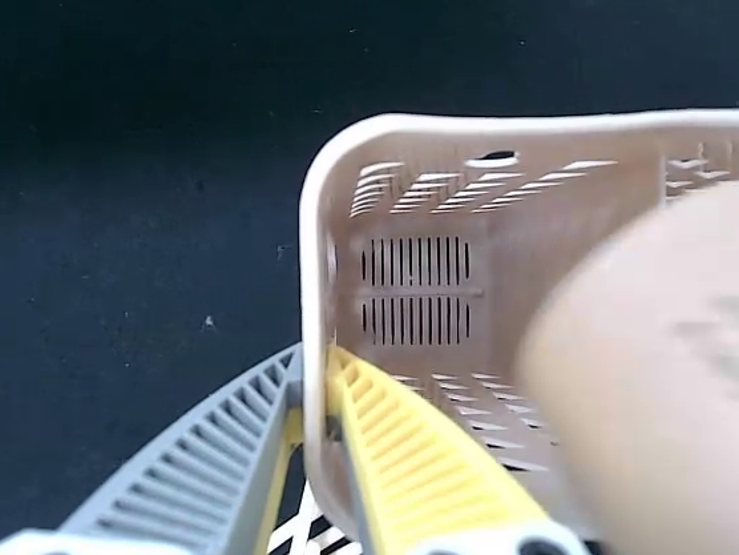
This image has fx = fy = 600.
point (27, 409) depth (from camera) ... 29.7 centimeters
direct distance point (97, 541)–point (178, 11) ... 29.9 centimeters
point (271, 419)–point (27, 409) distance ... 24.8 centimeters
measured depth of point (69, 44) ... 30.6 centimeters
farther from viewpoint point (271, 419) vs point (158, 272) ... point (158, 272)
